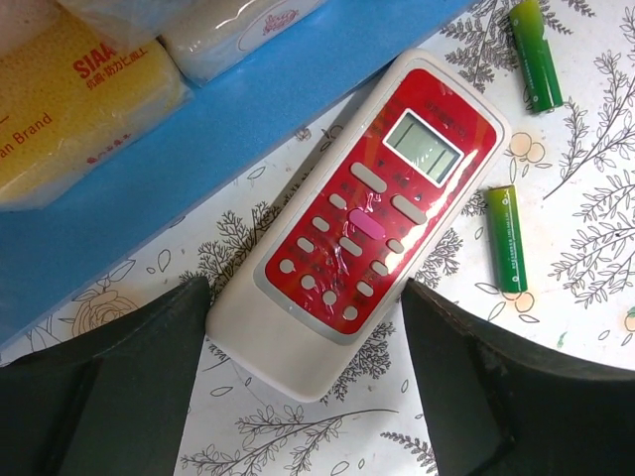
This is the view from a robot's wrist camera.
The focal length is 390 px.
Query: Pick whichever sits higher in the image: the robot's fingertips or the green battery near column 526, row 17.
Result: the green battery near column 526, row 17
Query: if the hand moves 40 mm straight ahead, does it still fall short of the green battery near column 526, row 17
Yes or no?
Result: yes
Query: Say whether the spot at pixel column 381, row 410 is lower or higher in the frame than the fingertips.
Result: lower
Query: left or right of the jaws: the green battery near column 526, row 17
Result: right
